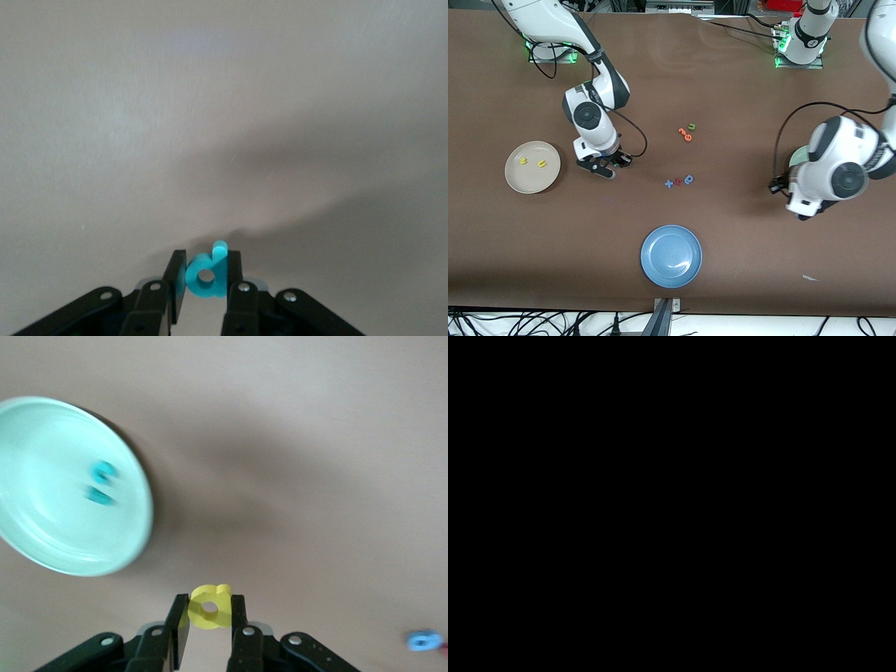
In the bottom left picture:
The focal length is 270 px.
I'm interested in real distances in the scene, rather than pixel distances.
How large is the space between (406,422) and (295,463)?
104 mm

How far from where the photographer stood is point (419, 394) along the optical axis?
23.5cm

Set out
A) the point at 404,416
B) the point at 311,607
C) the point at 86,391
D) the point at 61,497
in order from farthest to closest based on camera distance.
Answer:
the point at 311,607 → the point at 61,497 → the point at 86,391 → the point at 404,416

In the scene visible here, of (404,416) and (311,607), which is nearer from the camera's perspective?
(404,416)

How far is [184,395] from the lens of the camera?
0.26 meters

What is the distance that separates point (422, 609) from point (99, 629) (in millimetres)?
427

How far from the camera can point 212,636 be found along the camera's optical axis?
0.37 m

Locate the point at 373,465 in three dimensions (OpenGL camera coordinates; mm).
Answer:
(143, 40, -262)

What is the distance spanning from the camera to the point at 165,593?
35.2 centimetres

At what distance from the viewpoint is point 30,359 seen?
26.3cm

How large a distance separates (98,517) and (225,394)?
0.20 metres

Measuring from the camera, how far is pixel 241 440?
268 mm

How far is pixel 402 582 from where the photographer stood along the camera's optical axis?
306 millimetres

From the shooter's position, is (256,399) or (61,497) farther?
(61,497)

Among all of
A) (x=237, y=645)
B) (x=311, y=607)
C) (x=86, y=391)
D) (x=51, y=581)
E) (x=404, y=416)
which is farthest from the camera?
(x=51, y=581)

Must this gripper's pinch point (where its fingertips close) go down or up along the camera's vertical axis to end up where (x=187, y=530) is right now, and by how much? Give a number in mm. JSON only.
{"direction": "up", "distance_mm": 36}

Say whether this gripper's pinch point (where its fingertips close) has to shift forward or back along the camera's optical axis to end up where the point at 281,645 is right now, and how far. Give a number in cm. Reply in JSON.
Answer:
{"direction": "back", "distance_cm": 5.5}

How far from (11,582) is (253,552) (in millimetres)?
345

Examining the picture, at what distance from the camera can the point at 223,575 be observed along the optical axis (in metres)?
0.33

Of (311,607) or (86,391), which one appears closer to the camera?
(86,391)

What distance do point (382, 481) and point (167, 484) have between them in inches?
8.67

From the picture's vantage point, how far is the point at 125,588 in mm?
358

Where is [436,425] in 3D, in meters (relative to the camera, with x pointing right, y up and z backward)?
(0.190, 0.074, -0.243)

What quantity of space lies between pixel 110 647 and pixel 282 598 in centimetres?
26.3

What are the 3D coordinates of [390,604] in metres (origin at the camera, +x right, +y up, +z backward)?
(0.195, -0.115, -0.319)

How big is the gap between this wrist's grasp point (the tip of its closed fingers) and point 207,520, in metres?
0.15

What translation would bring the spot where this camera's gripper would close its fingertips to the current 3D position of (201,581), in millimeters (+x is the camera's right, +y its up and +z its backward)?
(-20, -30, -174)
